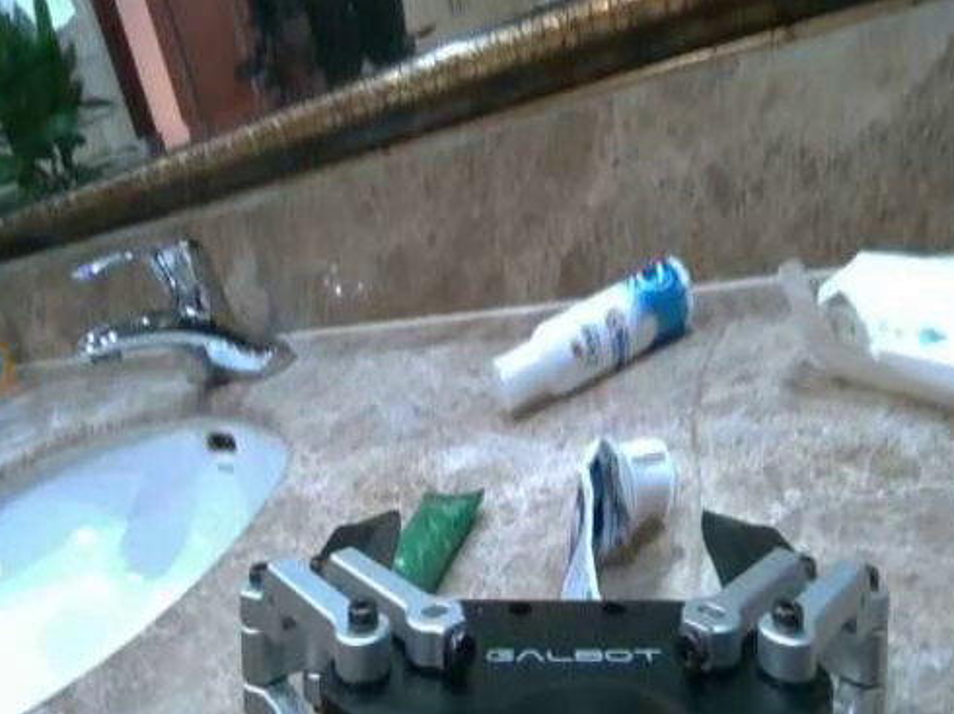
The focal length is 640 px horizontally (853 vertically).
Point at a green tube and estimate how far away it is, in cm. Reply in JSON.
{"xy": [442, 520], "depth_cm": 31.7}
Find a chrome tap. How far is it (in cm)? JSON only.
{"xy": [199, 325], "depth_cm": 61.9}
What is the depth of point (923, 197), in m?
0.404
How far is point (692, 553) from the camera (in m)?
0.276
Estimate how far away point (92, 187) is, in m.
0.794
